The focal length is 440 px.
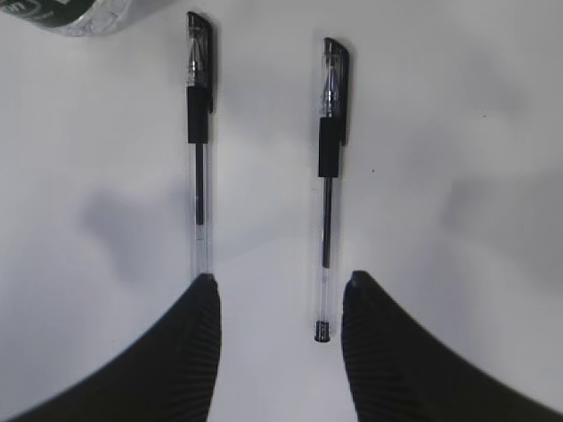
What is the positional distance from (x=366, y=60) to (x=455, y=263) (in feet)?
0.340

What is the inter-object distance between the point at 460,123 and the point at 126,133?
170 mm

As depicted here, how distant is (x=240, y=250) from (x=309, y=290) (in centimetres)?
4.1

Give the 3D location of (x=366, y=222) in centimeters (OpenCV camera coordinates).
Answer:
(4.1, 0.5, 21.3)

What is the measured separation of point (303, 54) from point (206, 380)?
160 mm

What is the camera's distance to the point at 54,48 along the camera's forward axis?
24.0cm

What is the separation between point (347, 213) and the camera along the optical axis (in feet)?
0.703

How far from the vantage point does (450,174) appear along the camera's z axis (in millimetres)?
202

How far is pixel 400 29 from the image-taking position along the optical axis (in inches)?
7.89

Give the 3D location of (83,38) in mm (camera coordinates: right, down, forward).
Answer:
(-107, -94, 236)

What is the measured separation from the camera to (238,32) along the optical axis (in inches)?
8.57

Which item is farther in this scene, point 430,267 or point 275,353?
point 275,353

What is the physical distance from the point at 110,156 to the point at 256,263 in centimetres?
10.0

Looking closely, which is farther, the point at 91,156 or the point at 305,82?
the point at 91,156

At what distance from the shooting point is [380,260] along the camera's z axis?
21.3 cm

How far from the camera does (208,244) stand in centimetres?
23.2

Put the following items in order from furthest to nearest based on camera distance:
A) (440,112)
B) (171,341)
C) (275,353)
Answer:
(275,353), (440,112), (171,341)

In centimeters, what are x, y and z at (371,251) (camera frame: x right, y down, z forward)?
(4.4, 2.0, 21.3)

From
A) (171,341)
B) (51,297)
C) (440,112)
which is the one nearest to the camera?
(171,341)

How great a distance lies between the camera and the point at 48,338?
262 mm

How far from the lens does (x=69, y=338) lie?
25.8 centimetres

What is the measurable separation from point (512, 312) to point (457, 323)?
0.080ft

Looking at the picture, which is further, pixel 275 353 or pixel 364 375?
pixel 275 353
